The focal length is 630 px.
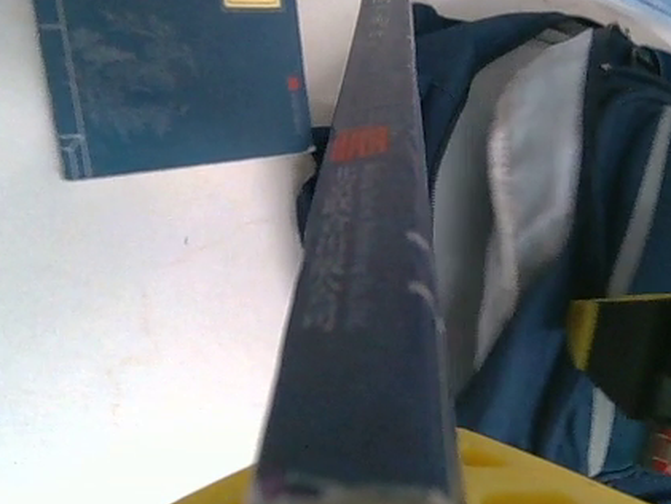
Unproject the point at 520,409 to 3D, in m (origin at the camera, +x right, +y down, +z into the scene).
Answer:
(0.108, 0.092, 0.361)

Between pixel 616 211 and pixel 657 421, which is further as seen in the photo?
pixel 616 211

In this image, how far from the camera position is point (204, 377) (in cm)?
34.1

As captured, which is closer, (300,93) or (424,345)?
(424,345)

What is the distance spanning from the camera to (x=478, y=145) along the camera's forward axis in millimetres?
398

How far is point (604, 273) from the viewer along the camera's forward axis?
1.182 feet

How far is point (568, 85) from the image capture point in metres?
0.36

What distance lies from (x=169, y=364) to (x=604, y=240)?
257 mm

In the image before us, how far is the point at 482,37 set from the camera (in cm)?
37.5

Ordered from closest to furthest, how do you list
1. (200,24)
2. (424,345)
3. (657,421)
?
(424,345)
(657,421)
(200,24)

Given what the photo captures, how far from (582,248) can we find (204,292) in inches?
8.51

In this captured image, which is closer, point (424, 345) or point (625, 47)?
point (424, 345)

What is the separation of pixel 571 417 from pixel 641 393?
0.11m

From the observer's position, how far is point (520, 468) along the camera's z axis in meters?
0.08

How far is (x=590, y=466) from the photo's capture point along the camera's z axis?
398 mm

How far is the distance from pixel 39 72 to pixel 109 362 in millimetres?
139

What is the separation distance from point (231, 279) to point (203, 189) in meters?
0.05

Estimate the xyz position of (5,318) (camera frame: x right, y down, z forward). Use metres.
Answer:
(-0.145, 0.029, 0.291)

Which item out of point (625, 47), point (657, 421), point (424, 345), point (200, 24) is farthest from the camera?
point (625, 47)

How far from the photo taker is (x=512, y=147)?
35.4cm

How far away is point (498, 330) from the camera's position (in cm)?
36.3

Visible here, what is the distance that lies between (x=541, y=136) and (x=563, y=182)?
3.0cm

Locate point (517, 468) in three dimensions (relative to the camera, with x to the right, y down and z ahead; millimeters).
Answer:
(22, 26, 76)
